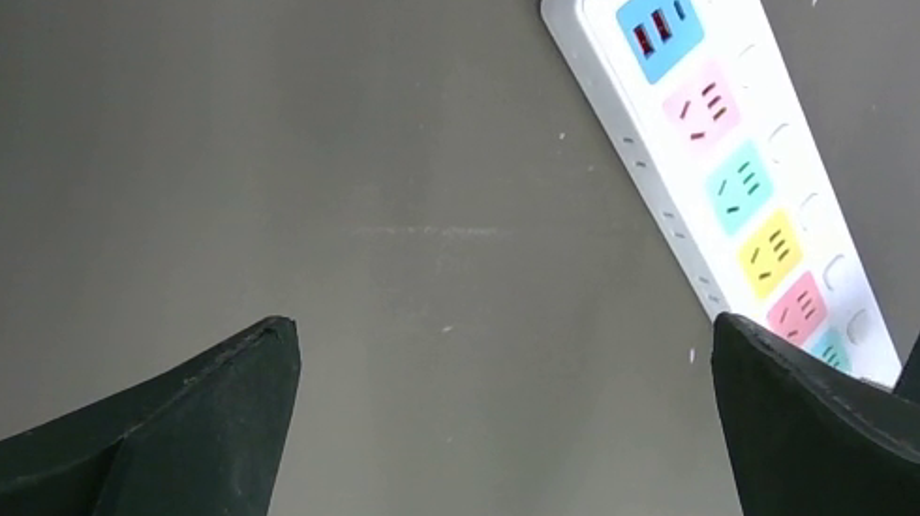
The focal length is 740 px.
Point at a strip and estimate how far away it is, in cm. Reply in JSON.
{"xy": [714, 147], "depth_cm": 30.8}
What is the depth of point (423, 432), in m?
0.31
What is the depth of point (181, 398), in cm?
9.9
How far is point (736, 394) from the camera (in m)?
0.13
